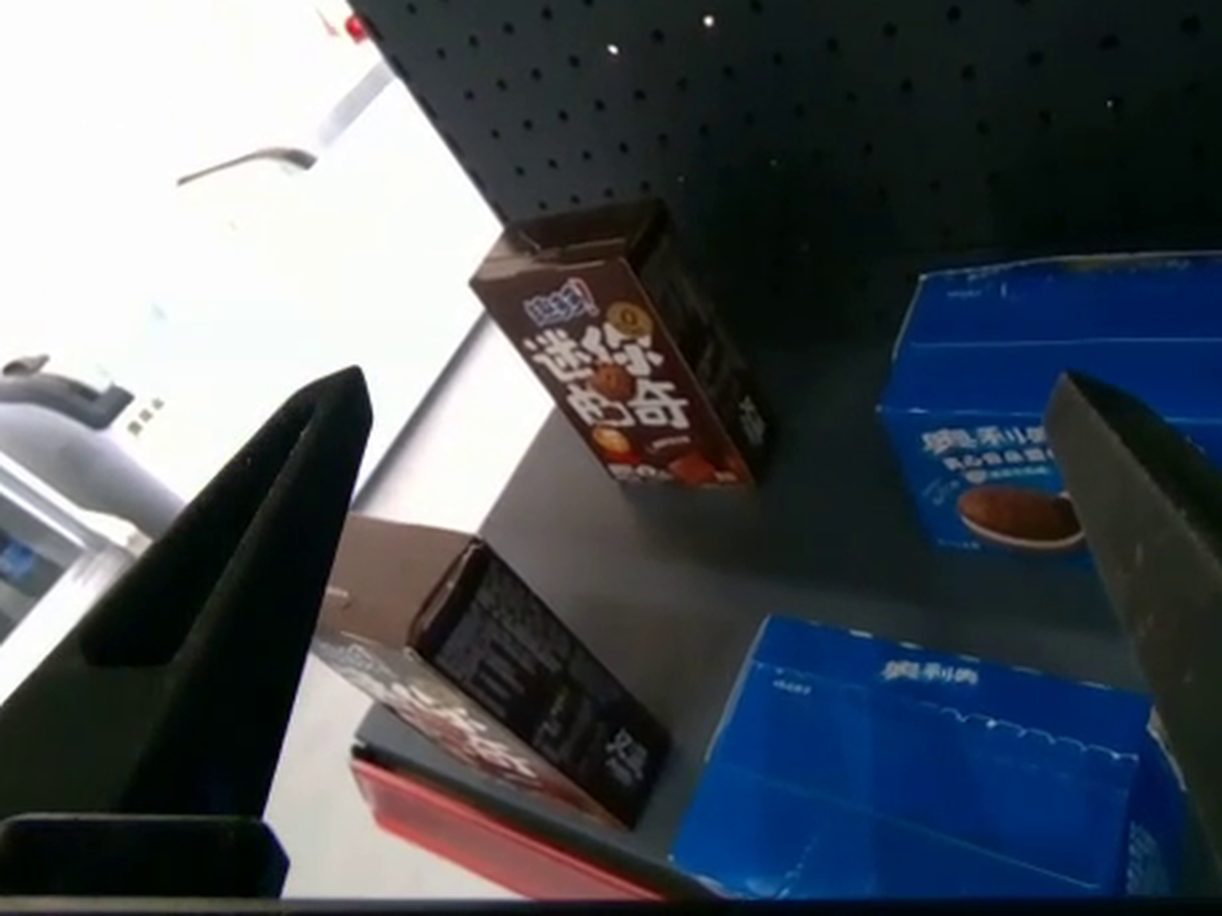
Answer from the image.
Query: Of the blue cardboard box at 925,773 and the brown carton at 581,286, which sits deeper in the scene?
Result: For the blue cardboard box at 925,773 versus the brown carton at 581,286, the deeper object is the brown carton.
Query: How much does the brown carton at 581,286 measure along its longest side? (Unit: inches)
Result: The length of the brown carton at 581,286 is about 6.0 inches.
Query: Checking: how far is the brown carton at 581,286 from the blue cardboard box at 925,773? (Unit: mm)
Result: The 3D distance between the brown carton at 581,286 and the blue cardboard box at 925,773 comes to 233 millimeters.
